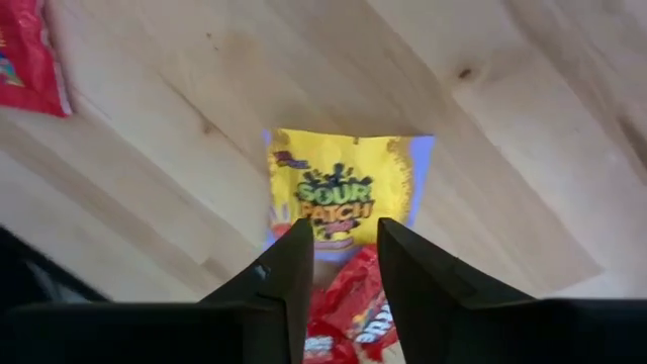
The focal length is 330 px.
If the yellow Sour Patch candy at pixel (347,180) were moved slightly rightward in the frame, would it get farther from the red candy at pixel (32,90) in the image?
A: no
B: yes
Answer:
B
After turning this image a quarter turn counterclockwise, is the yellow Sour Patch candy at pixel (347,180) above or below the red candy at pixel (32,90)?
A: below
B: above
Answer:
B
